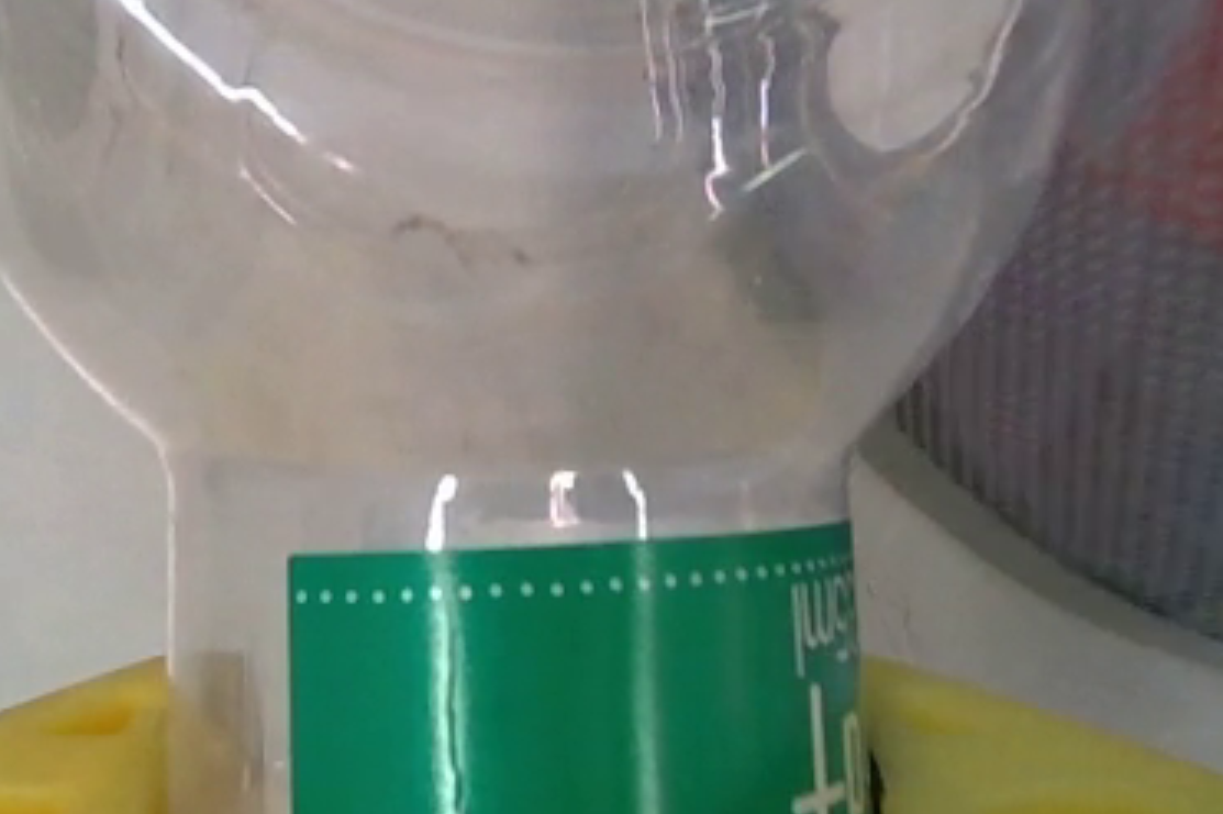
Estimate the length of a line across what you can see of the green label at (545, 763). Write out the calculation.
Real size ≈ 2.9 cm
Edges: (295, 778), (861, 745)
Size in the image = √((861 - 295)² + (778 - 745)²) = 567 px
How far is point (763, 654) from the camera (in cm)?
6.2
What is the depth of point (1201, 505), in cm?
15.5
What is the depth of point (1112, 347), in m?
0.146
